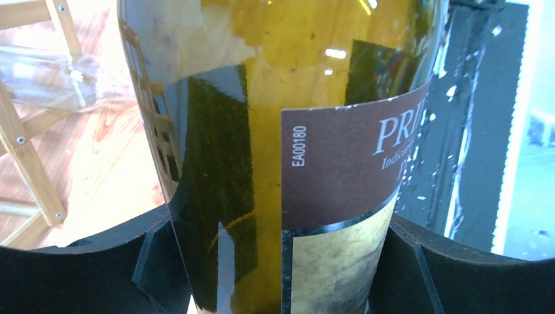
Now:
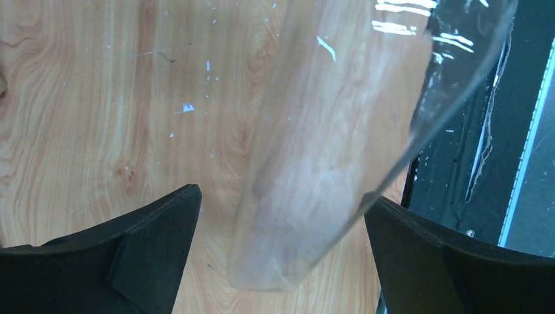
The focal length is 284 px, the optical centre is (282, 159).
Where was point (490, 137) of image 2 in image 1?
[460, 208]
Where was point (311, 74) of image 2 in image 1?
hidden
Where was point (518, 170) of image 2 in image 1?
[493, 244]
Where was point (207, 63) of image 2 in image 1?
hidden
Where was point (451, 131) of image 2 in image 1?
[422, 198]
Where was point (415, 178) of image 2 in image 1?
hidden
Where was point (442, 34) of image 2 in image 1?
moved
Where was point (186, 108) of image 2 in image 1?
hidden
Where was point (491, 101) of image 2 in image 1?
[457, 177]
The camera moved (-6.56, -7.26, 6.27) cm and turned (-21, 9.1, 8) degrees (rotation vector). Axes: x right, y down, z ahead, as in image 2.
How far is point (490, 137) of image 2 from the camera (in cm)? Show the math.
In image 1: (460, 208)
Lens distortion: small
Without the rotation = (460, 208) rotated by (21, -9.1, -8) degrees = (402, 82)
Shift in x = 402 − 490 = -88 px
Pixels from centre = 402 − 282 = 120 px
Depth = (focal length × move right − pixels from centre × move ahead) ÷ shift = (284 × (-6.56) − 120 × 6.27) ÷ (-88) = (-1863.04 − 752.4) ÷ (-88) = -2615.44 ÷ (-88) = 29.7 cm
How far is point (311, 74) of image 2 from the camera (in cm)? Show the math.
In image 1: hidden, so can't triangulate
Estimated depth ≈ 26.4 cm
